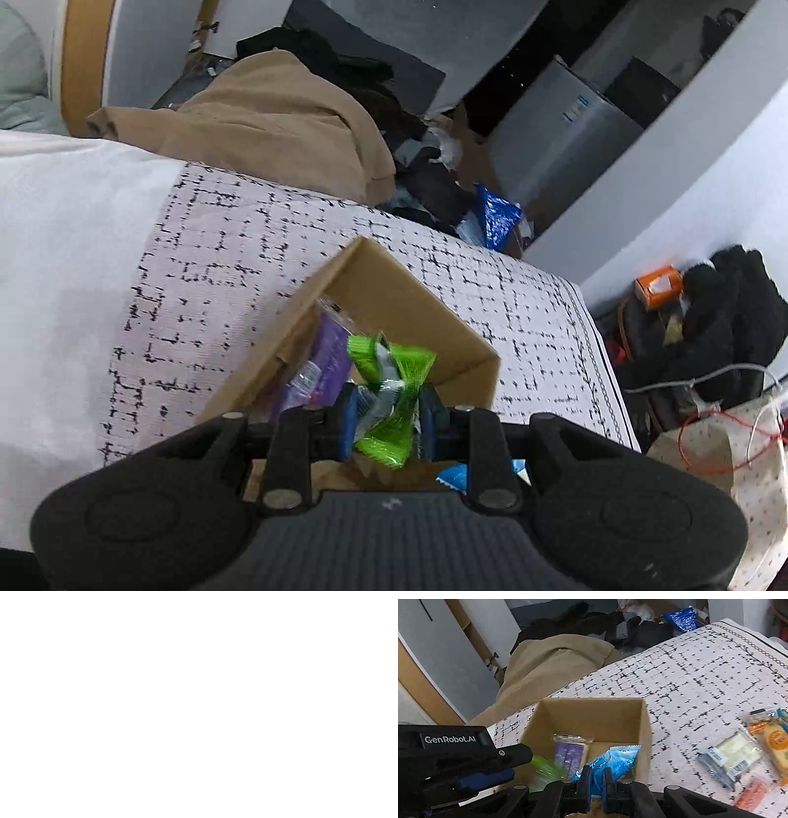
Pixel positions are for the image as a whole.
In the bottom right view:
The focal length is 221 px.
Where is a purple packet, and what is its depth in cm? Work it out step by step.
Location: (570, 752)
Opposite edges: (554, 752), (585, 761)
Span in pixels = √((585 - 554)² + (761 - 752)²) = 32 px
True span ≈ 4.7 cm
Depth = focal length · true span / span in pixels = 221 · 4.7 / 32 = 32.5 cm
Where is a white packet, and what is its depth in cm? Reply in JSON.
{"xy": [730, 755], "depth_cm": 24.5}
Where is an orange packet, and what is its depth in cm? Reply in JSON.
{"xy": [781, 751], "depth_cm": 20.8}
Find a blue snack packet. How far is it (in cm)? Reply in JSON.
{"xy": [610, 763], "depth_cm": 13.4}
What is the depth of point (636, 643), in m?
1.329
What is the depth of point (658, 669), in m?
0.437
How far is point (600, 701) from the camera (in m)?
0.291
